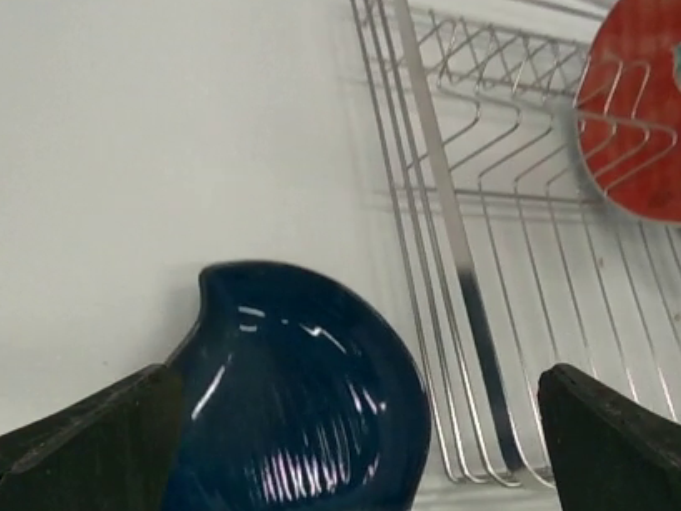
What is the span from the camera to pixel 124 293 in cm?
36.0

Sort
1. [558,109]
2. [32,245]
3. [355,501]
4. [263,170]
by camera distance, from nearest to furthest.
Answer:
1. [355,501]
2. [32,245]
3. [263,170]
4. [558,109]

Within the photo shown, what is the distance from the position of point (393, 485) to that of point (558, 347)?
7.11 inches

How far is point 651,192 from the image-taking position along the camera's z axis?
47.2 centimetres

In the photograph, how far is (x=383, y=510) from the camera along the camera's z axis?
1.072 ft

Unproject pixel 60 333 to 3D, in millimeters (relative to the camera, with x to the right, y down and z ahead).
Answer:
(-142, 40, 339)

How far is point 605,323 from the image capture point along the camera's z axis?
47.8cm

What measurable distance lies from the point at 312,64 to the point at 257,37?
0.139 ft

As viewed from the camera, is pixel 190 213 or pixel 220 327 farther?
pixel 190 213

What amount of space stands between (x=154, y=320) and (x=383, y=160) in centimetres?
20.1

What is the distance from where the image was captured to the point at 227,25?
475 mm

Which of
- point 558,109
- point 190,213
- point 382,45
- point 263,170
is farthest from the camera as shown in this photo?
point 558,109

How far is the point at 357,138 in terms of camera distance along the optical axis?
471 mm

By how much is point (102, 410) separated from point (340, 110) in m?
0.389

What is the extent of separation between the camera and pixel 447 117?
1.689 ft

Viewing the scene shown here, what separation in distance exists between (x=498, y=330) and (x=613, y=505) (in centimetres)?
34.5

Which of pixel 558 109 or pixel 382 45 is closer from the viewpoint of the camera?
pixel 382 45

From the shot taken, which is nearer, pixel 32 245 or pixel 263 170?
pixel 32 245

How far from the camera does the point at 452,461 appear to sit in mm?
383

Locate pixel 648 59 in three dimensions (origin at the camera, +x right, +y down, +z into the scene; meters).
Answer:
(0.238, -0.152, 0.497)

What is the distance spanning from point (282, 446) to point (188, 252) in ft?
0.422

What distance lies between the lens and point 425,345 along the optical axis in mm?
412

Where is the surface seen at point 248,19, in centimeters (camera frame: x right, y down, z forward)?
(-6.5, -16.9, 48.5)
